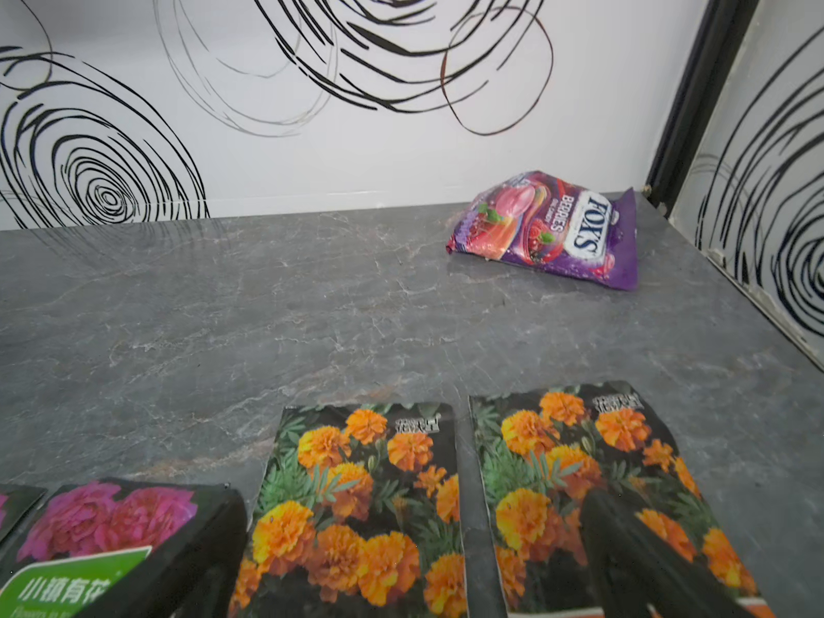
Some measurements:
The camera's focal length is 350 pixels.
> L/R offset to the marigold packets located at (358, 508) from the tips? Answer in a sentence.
To be in line with the marigold packets located at (358, 508), the fingertips should slide 3.1 cm left.
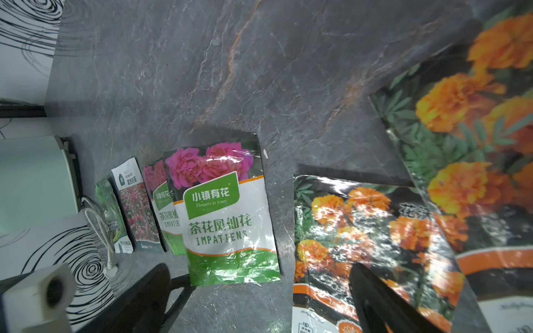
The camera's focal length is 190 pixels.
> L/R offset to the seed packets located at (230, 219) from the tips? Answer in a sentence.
To be in line with the seed packets located at (230, 219), the fingertips should slide 3.2 cm left.
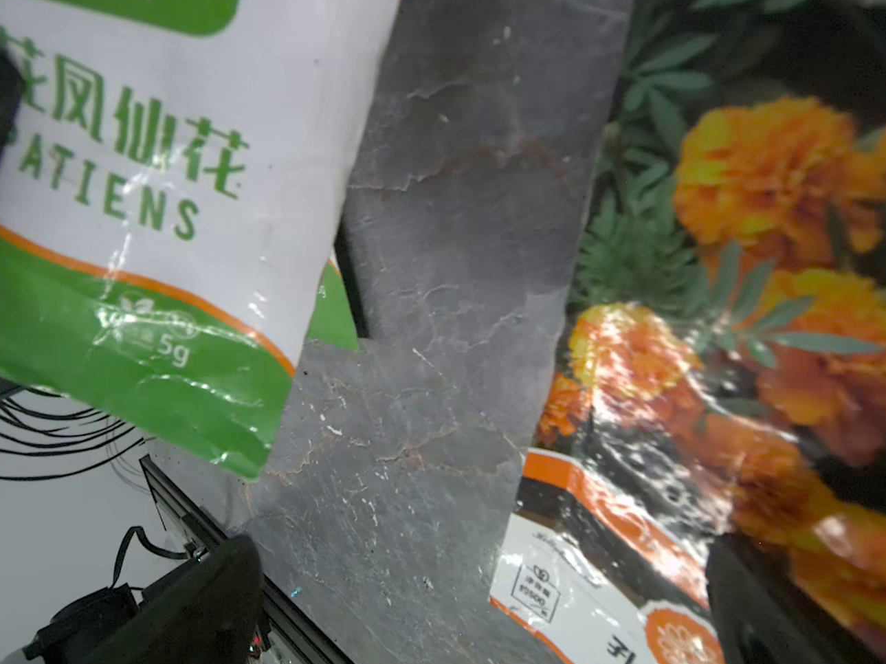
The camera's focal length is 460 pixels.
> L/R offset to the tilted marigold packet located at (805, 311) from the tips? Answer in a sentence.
To be in line with the tilted marigold packet located at (805, 311), the fingertips should slide 5.5 cm right.
